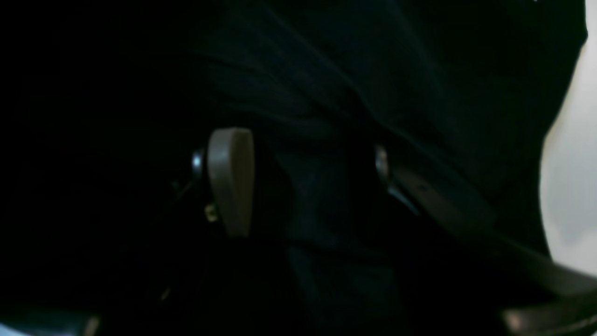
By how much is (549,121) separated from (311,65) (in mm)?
119

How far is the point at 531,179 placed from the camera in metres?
0.12

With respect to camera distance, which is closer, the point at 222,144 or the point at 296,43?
the point at 222,144

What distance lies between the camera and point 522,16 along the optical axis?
4.67 inches

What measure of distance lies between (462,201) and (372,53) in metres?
0.08

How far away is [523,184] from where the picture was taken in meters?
0.12

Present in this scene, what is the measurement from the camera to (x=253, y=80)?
4.45 inches

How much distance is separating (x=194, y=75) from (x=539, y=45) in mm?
162

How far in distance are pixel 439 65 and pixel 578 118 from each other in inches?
3.28

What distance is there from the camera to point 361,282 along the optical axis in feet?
0.39

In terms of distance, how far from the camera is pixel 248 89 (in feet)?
0.37

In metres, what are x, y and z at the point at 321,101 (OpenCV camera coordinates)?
(0.010, -0.030, 0.114)

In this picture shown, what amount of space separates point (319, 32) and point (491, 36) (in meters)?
0.08

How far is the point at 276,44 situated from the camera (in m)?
0.11

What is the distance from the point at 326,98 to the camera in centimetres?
11.4

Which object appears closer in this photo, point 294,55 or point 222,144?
point 222,144

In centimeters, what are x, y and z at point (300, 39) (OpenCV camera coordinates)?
(0.0, -5.7, 11.4)

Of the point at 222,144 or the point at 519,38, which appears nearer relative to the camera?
the point at 222,144

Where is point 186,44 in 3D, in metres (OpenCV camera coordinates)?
(-0.049, -0.054, 0.111)

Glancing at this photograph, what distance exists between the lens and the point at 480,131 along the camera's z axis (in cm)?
12.1

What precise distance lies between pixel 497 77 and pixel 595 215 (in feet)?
0.32
